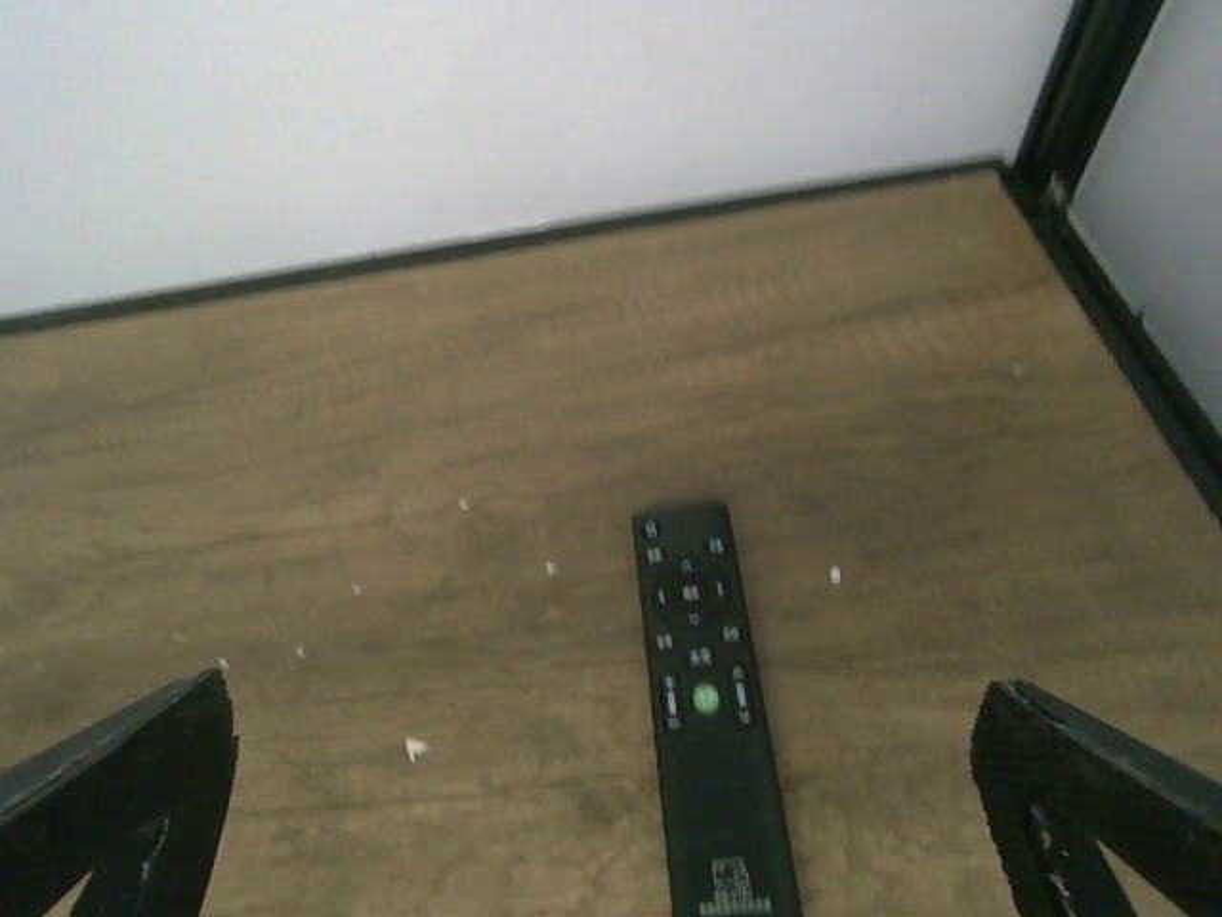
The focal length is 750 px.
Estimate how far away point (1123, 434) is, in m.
0.31
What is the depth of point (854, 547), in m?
0.30
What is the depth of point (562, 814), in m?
0.26
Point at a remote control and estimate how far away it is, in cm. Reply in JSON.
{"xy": [718, 784], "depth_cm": 24.4}
